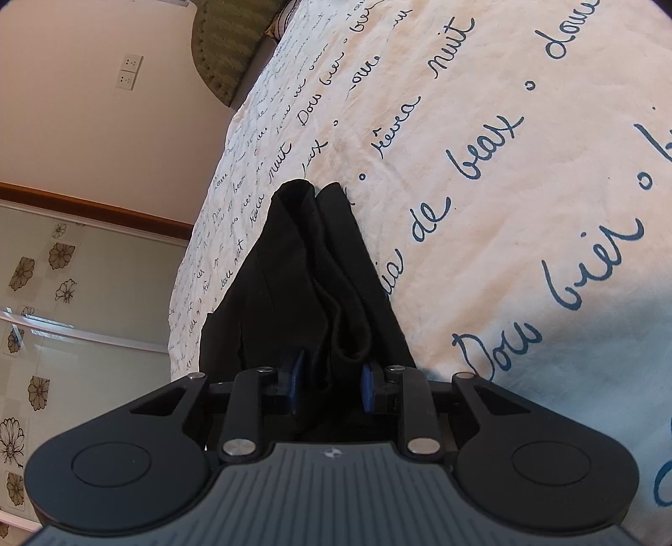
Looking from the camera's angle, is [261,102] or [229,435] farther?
[261,102]

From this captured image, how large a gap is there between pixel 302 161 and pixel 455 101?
17.5 cm

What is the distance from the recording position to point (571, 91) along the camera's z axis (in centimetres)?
8.5

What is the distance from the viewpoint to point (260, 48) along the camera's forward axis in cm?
103.2

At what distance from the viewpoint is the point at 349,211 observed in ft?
0.573

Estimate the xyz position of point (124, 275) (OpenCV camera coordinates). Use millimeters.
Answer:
(-996, -38, 1255)

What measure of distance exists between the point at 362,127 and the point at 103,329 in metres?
1.287

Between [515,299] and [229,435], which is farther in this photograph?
[515,299]

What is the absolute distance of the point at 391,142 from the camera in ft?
0.591

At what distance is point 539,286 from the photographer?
9.6cm

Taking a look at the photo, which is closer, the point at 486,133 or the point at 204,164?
the point at 486,133

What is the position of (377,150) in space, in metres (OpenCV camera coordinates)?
(0.028, -0.087, 0.191)

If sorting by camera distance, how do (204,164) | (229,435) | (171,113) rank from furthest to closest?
(204,164) → (171,113) → (229,435)

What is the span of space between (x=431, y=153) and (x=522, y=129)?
5.4 centimetres

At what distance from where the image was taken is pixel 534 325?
0.095 metres

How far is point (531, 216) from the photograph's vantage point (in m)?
0.102

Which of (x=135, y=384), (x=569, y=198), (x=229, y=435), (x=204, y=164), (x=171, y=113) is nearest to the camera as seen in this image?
(x=229, y=435)

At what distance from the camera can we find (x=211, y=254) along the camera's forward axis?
21.36 inches

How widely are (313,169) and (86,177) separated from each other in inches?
66.34

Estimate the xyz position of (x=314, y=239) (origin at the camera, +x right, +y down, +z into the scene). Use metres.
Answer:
(-0.011, -0.025, 0.174)

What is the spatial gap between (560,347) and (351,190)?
0.517ft

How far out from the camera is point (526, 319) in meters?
0.098

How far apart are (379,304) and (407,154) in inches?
3.56
